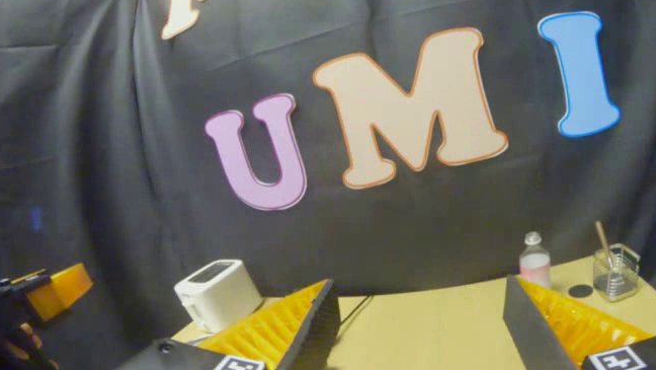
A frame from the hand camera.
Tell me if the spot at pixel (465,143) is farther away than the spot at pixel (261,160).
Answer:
No
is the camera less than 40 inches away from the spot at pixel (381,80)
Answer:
Yes
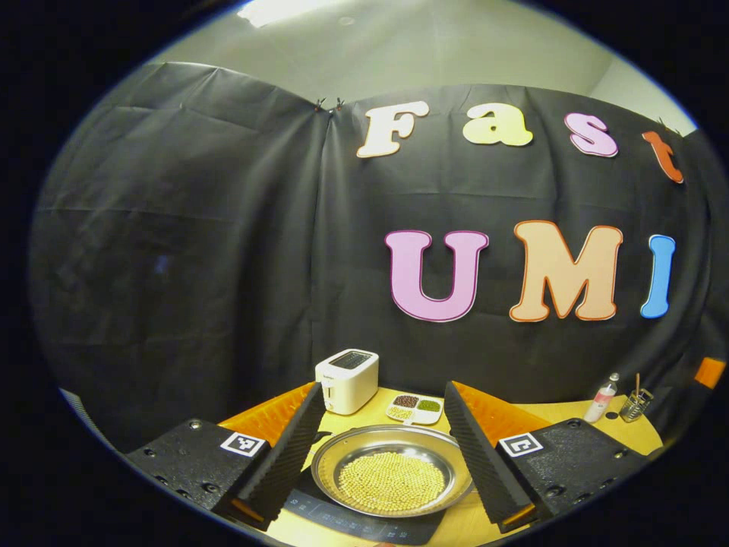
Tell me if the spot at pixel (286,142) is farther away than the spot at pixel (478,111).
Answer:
Yes
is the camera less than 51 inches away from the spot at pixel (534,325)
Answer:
Yes
